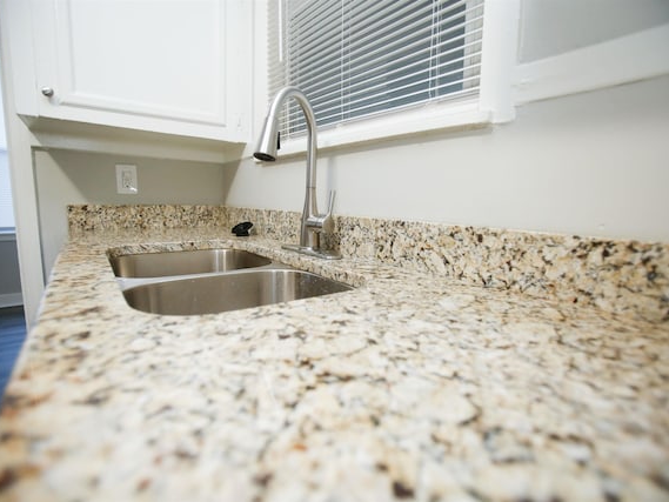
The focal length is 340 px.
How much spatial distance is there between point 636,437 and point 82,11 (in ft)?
5.35

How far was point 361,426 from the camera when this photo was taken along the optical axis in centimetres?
24

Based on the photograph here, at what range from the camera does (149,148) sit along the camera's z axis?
1.58m

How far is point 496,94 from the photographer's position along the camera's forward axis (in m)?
0.62

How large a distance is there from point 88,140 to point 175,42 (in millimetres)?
536

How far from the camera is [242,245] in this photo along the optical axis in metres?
1.22

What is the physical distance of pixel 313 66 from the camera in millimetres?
1230

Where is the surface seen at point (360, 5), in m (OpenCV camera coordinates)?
(0.08, -0.73, 1.02)

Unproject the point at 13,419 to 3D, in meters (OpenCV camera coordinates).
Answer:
(-0.21, 0.11, 0.23)

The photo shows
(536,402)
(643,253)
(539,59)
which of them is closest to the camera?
(536,402)

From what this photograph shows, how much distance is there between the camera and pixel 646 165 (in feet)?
1.50

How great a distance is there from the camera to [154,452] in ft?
0.69

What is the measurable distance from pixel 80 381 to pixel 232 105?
139 centimetres

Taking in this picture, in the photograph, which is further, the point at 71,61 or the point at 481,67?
the point at 71,61

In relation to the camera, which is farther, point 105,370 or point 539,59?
point 539,59

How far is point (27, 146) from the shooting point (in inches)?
53.2

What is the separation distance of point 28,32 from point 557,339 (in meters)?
1.55

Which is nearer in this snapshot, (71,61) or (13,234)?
(71,61)

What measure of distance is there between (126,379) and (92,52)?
132 centimetres

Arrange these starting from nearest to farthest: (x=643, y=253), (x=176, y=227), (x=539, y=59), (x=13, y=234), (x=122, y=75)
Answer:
1. (x=643, y=253)
2. (x=539, y=59)
3. (x=122, y=75)
4. (x=176, y=227)
5. (x=13, y=234)

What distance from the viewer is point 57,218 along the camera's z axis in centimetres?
146

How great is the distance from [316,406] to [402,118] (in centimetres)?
79

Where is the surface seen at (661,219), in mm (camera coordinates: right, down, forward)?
(444, -43, 446)
